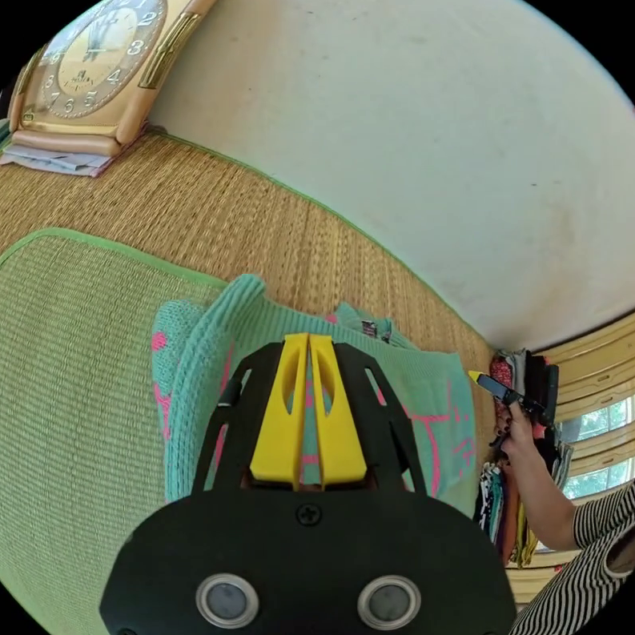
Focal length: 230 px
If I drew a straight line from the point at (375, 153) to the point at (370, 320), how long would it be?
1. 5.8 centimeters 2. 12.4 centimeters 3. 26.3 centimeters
3.
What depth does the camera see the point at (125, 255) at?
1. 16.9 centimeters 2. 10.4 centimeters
1.
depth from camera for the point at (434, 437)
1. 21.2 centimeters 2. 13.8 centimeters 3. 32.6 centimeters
3.
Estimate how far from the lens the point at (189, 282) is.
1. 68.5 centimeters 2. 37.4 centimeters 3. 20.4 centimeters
3.
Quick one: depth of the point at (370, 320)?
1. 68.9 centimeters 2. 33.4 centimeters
2.
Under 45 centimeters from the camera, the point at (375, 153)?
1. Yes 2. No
1.
